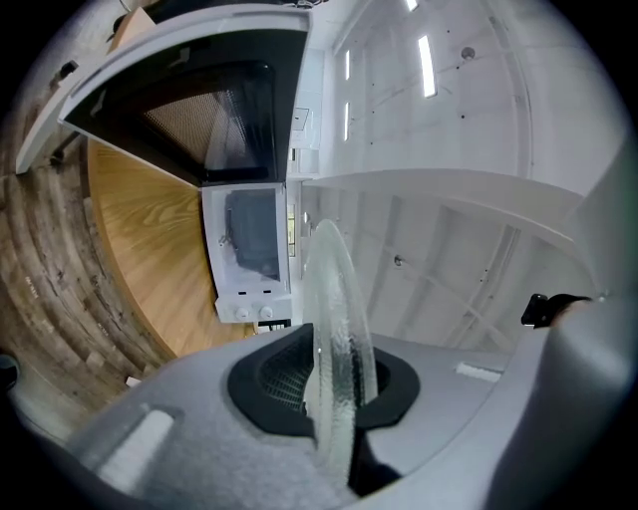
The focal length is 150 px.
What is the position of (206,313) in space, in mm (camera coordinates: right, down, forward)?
(-319, 178, 352)

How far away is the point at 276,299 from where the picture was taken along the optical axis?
0.437 metres

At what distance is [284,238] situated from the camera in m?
0.418

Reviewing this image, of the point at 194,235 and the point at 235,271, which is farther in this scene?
the point at 235,271

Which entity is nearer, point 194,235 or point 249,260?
point 194,235

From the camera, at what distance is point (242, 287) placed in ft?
1.406

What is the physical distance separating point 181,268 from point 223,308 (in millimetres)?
189

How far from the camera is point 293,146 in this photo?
4598 mm

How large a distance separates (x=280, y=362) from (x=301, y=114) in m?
5.537

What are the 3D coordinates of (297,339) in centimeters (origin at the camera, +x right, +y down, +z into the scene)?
(-1.3, 5.4, 8.4)

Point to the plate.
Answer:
(337, 340)

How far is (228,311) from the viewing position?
0.400m

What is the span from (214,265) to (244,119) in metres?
0.393

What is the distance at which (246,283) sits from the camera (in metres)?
0.432

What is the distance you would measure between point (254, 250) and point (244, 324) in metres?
0.510

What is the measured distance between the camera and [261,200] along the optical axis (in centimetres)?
39.2

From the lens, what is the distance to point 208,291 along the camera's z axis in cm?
38.5
